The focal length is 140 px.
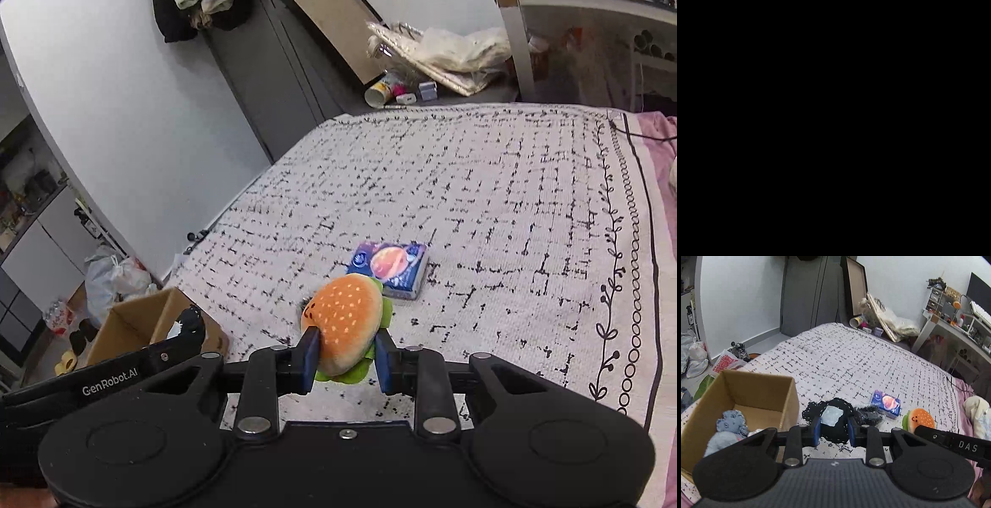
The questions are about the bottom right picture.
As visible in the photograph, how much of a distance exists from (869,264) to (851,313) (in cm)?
53.2

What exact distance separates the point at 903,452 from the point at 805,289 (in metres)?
1.504

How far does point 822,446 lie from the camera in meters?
0.243

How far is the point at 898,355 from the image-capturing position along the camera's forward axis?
55.2 centimetres

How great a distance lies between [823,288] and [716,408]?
4.232ft

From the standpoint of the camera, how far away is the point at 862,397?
340 mm

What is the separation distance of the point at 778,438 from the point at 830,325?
671 mm

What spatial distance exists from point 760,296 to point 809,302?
0.517m

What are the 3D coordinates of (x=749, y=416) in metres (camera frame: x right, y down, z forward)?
(-0.173, 0.064, 0.251)

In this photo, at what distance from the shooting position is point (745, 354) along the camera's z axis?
103.2 cm

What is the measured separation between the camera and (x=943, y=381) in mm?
477

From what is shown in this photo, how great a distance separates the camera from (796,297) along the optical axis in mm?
1256

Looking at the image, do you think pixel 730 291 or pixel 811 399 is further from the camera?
pixel 730 291

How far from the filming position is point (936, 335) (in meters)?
0.780

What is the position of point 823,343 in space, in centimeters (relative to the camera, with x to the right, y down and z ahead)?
(-4.2, -15.4, 51.5)

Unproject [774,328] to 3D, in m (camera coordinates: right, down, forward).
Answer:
(-0.698, -0.655, 1.488)

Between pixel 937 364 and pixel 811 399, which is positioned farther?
pixel 937 364

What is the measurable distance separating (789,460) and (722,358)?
1.196 meters

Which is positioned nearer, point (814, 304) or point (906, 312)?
point (906, 312)

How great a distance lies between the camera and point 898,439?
8.0 centimetres

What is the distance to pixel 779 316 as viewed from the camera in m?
1.467

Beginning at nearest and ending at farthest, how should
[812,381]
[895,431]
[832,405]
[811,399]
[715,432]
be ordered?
[895,431] → [832,405] → [715,432] → [811,399] → [812,381]

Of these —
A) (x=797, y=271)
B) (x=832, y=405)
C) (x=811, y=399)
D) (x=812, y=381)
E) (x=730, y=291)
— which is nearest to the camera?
(x=832, y=405)
